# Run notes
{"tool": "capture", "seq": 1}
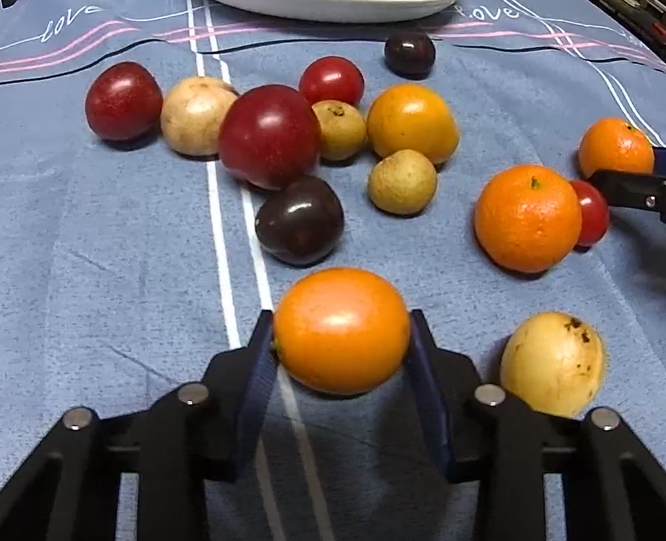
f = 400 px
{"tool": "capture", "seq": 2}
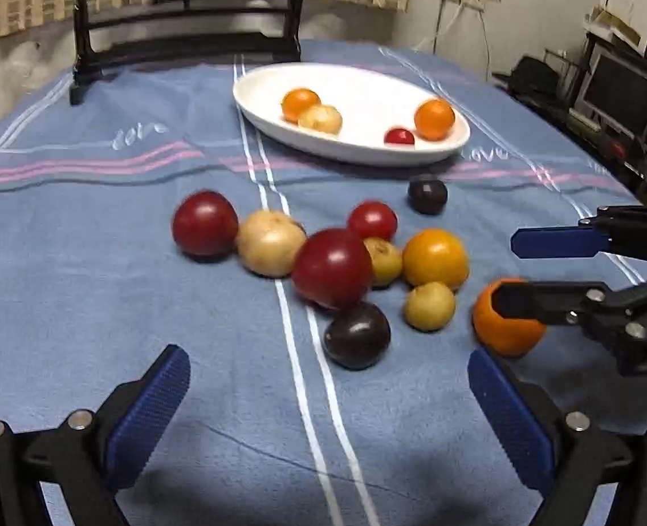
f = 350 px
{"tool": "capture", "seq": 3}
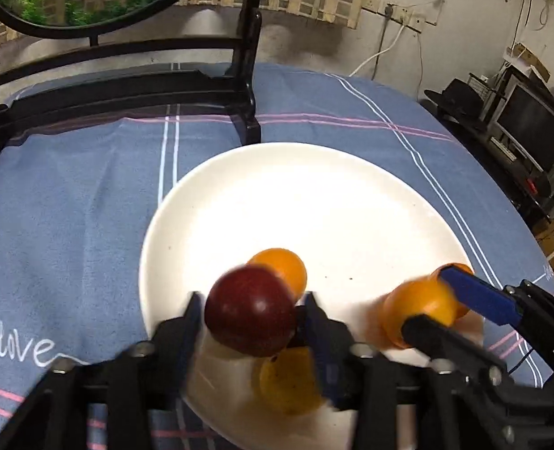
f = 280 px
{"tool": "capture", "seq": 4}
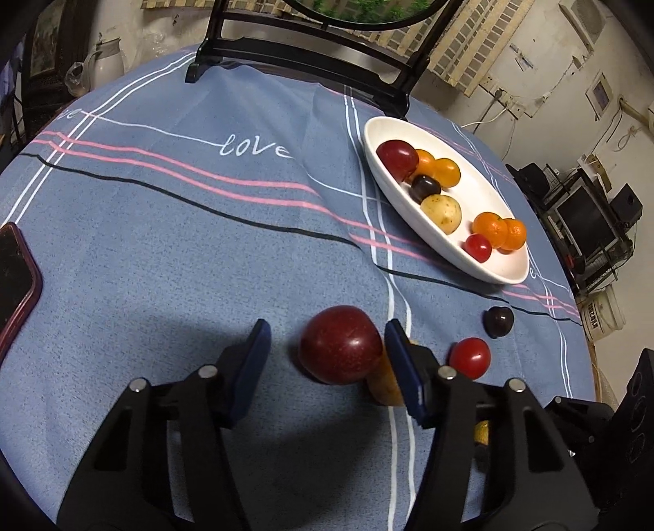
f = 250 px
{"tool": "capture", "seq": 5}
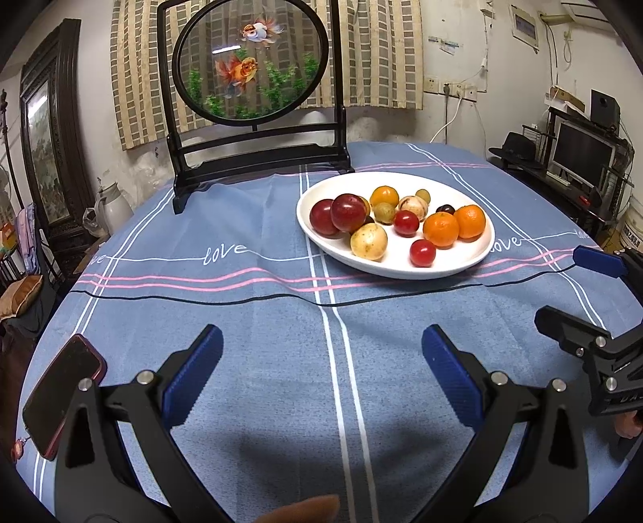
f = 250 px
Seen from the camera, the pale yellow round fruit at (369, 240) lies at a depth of 23 cm.
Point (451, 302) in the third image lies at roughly 15 cm from the camera.
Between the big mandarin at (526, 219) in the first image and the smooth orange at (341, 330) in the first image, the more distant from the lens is the big mandarin.
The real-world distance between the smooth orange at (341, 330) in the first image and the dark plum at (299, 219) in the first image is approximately 5 cm.
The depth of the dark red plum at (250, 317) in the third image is 10 cm.
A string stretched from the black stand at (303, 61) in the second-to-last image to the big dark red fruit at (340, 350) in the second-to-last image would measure 42 cm.
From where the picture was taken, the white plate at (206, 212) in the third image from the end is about 19 cm away.
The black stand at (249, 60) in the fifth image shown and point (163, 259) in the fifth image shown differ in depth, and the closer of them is point (163, 259) in the fifth image shown.
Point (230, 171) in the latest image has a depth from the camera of 46 cm.
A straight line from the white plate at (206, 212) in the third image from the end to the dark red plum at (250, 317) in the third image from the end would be 11 cm long.
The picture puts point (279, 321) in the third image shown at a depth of 11 cm.
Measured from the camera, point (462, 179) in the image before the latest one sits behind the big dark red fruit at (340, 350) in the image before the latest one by 22 cm.
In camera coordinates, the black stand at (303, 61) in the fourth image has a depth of 31 cm.
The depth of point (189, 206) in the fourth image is 14 cm.
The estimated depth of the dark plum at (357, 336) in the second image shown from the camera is 15 cm.
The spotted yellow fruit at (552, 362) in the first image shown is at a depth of 10 cm.
